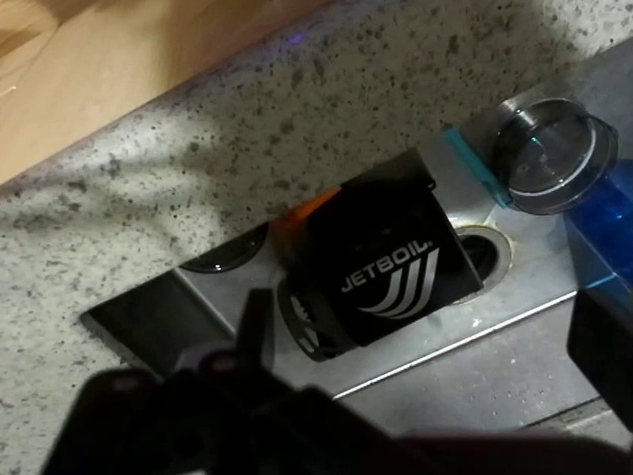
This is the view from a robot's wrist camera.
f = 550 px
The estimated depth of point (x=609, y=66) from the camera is 511mm.
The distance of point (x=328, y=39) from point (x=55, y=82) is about 426mm.
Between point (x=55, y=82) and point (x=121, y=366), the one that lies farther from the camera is point (x=55, y=82).
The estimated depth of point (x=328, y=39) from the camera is 291mm.
